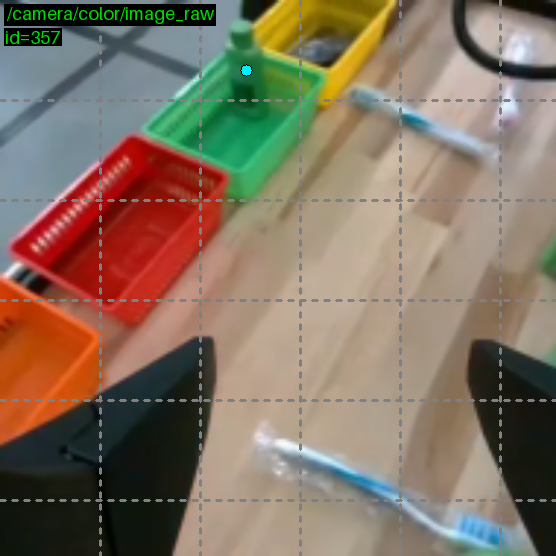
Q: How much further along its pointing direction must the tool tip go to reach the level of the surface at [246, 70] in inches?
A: 17.1 inches.
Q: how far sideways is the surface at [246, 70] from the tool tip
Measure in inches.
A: 2.4 inches left.
